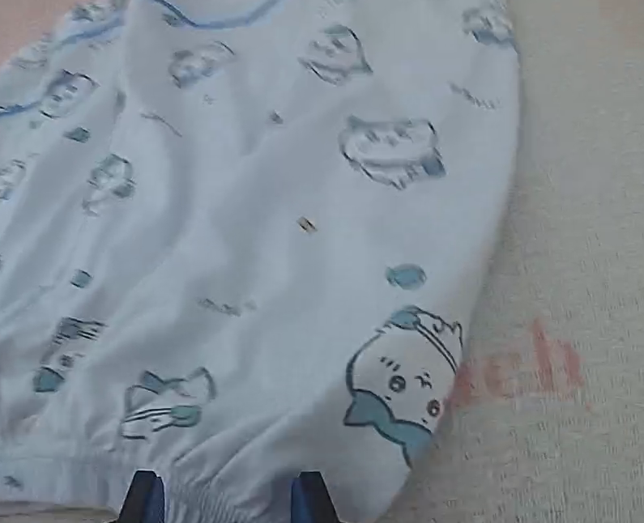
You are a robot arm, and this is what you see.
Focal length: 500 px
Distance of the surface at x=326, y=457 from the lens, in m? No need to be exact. The surface at x=326, y=457 appears at a camera distance of 0.12 meters.
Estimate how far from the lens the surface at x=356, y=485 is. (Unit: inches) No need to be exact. Seen from the camera, the surface at x=356, y=485 lies at a depth of 5 inches.
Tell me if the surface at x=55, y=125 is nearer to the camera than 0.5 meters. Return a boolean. true
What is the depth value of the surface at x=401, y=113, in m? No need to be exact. Looking through the camera, the surface at x=401, y=113 is about 0.19 meters away.
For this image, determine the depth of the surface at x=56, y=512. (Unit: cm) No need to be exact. The surface at x=56, y=512 has a depth from the camera of 14 centimeters.
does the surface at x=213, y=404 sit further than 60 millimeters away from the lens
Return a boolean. true
